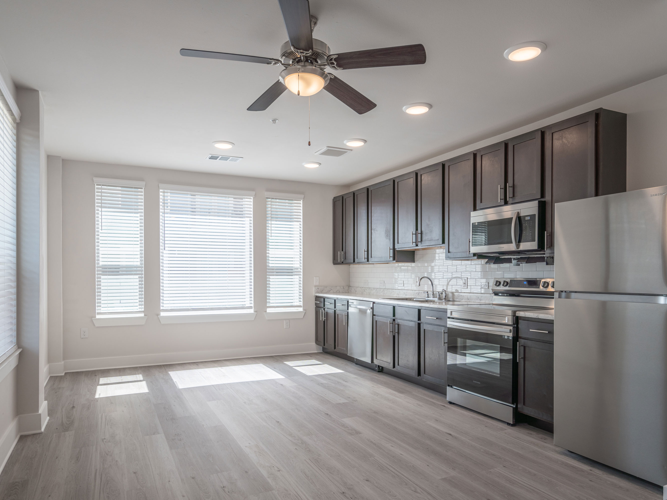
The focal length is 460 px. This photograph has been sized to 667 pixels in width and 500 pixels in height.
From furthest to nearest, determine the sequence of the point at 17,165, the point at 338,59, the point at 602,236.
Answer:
the point at 17,165 → the point at 602,236 → the point at 338,59

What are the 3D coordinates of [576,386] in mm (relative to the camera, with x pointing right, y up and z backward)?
(1522, -858, -2909)

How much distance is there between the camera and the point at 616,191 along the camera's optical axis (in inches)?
130

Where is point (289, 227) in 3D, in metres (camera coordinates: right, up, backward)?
(-0.64, 0.33, -6.71)

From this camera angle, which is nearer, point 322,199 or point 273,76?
point 273,76

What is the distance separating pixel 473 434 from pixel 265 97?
2.70 metres

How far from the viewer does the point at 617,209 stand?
8.87 feet

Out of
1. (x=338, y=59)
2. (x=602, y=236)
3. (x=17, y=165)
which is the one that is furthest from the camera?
(x=17, y=165)

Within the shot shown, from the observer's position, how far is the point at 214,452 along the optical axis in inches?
119

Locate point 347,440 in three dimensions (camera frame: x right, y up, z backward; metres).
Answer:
(0.10, -1.33, -3.23)

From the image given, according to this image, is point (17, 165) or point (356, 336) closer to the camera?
point (17, 165)

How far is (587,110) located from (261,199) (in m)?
4.20

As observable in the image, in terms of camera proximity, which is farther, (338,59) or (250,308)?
(250,308)

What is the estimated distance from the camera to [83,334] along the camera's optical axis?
542 cm

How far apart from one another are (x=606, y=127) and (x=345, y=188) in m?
4.22

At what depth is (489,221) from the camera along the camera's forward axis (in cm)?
408

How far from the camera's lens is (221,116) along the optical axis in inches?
153

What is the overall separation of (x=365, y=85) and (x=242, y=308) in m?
3.99

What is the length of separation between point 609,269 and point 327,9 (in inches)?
85.0

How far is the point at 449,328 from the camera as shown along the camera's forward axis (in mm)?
4138

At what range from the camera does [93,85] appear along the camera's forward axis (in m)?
3.27

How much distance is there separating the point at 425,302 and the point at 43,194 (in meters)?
3.69

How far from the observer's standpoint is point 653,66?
2946 mm
